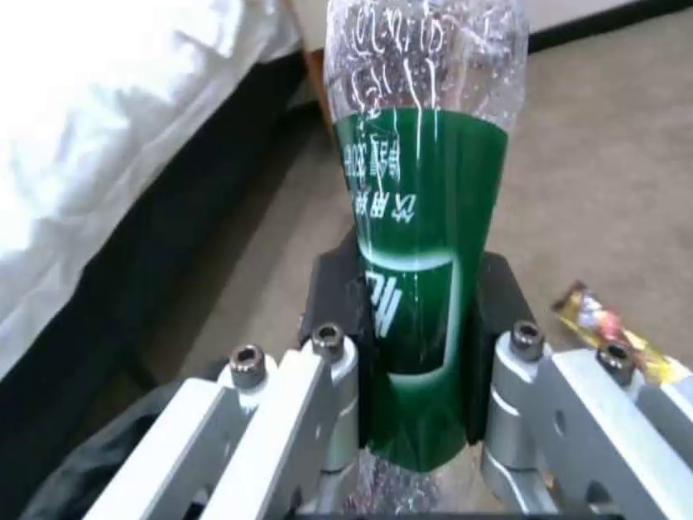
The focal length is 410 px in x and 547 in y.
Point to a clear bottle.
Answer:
(418, 194)

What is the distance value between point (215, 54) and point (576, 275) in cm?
75.9

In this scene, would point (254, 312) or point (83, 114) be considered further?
point (254, 312)

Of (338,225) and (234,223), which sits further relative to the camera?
(234,223)

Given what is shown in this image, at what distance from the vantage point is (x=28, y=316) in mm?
553

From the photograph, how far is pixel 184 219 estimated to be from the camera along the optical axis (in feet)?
2.708

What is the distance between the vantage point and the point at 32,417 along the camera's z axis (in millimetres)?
584

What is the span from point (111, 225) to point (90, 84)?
0.169m

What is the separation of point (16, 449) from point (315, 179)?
84.9cm

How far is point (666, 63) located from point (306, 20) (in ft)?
2.861

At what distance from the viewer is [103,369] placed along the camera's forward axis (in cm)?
67.8

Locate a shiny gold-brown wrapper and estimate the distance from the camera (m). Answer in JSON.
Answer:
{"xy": [610, 329], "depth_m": 0.569}

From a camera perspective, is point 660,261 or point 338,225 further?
point 338,225

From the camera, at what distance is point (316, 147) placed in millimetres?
1369

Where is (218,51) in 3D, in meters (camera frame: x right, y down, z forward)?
(-0.258, -0.318, 0.826)

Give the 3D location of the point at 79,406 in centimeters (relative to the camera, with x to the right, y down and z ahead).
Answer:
(-41.2, 16.9, 64.2)

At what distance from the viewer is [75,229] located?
60.7 centimetres

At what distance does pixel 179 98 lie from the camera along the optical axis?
0.783 m

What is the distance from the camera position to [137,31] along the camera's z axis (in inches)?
28.93
